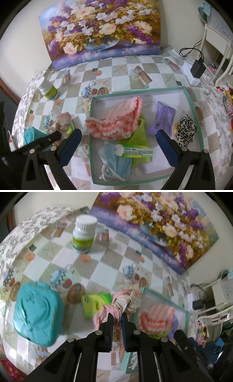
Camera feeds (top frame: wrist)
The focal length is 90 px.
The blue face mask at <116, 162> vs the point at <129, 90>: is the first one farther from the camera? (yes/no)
no
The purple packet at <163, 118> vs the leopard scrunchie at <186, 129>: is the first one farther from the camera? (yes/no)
yes
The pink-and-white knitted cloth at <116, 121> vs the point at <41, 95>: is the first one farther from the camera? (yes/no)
no
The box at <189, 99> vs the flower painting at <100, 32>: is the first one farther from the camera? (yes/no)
no
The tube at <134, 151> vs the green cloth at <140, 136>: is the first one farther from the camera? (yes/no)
no
